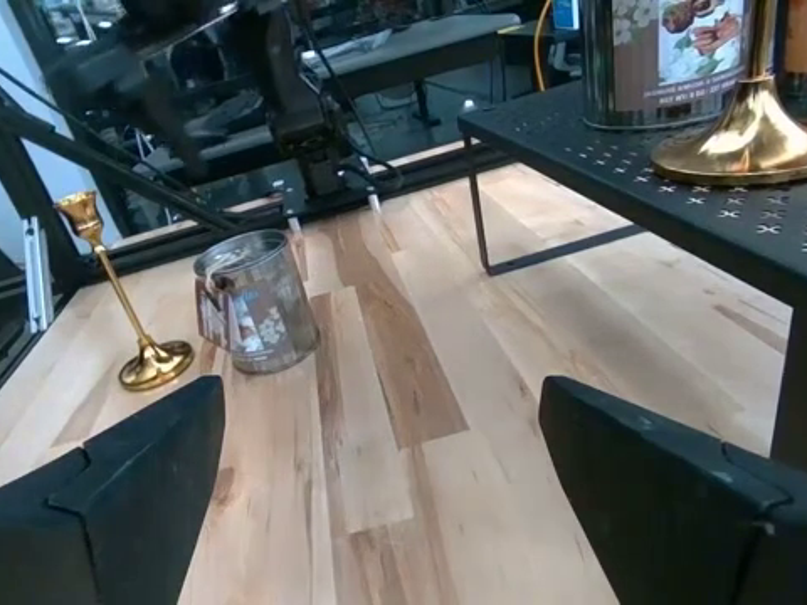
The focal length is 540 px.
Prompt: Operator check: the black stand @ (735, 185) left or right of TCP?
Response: right

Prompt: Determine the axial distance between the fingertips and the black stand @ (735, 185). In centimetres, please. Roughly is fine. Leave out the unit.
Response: 10

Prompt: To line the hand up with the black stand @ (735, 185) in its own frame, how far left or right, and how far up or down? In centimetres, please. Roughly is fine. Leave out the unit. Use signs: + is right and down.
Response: (13, -3)

